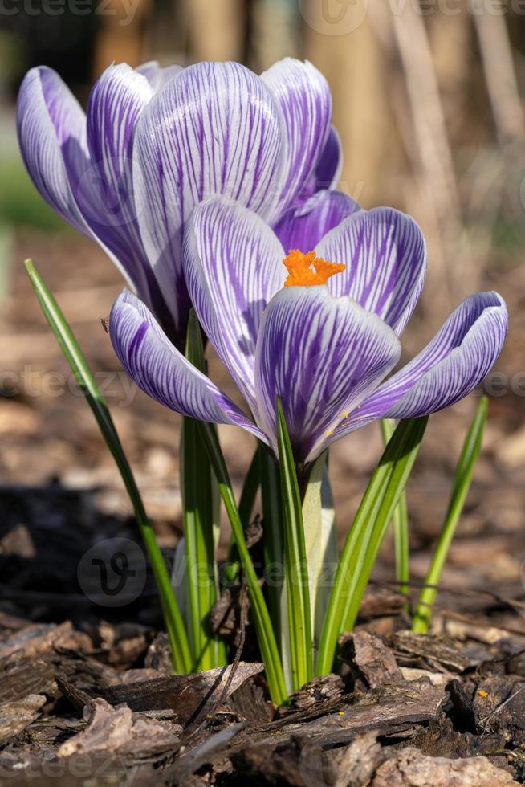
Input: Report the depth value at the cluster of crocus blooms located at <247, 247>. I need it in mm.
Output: 217 millimetres or so.
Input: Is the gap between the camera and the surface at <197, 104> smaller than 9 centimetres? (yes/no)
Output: No
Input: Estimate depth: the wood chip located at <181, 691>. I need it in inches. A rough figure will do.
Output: Somewhere near 9 inches.
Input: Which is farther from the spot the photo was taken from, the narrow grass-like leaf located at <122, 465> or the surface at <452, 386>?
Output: The narrow grass-like leaf located at <122, 465> is further away.
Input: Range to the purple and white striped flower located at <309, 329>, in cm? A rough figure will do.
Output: Roughly 20 centimetres from the viewpoint.
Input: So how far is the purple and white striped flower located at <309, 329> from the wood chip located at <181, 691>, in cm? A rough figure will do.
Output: About 7 centimetres apart.
